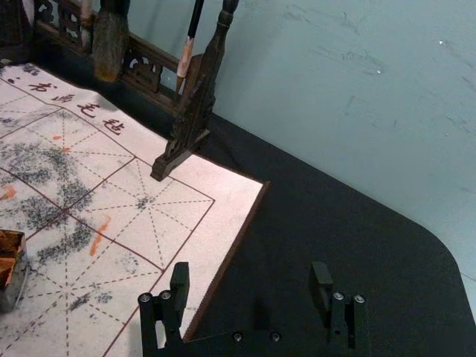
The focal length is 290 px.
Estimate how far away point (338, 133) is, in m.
0.392
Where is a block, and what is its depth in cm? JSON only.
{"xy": [11, 274], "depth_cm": 16.8}
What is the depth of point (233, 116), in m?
0.433
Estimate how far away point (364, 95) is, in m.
0.358
